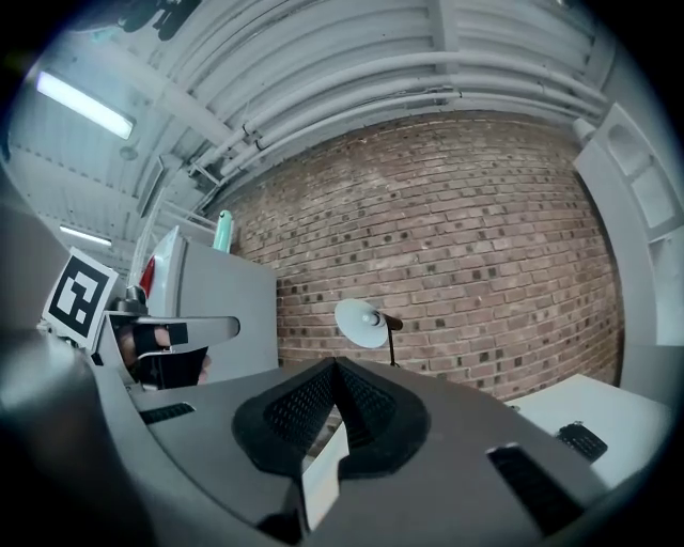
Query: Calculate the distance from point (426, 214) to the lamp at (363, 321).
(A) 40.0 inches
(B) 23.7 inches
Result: (B)
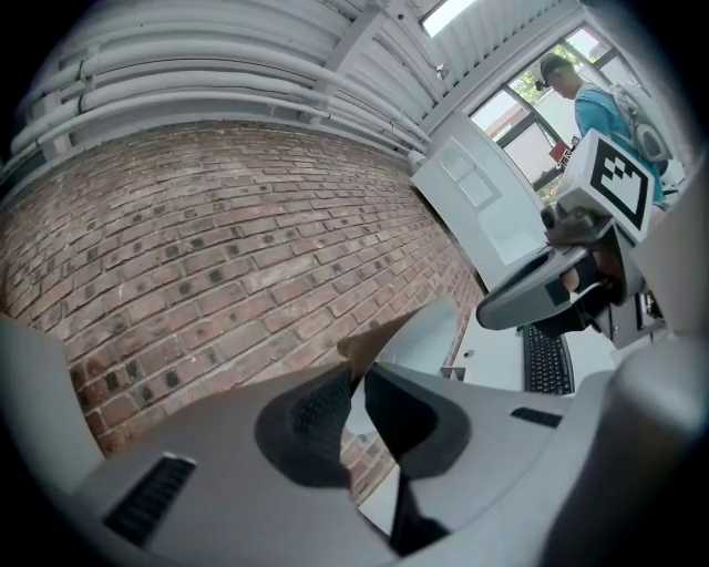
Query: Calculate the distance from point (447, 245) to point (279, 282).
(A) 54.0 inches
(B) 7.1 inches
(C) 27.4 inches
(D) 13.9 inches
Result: (A)
